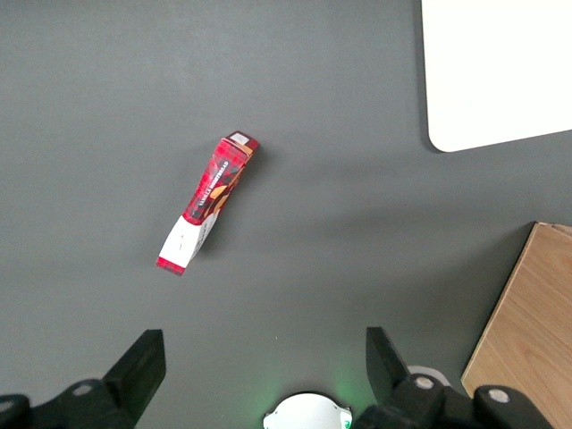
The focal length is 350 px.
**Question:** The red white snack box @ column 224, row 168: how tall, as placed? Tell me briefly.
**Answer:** It stands 4.2 inches high.

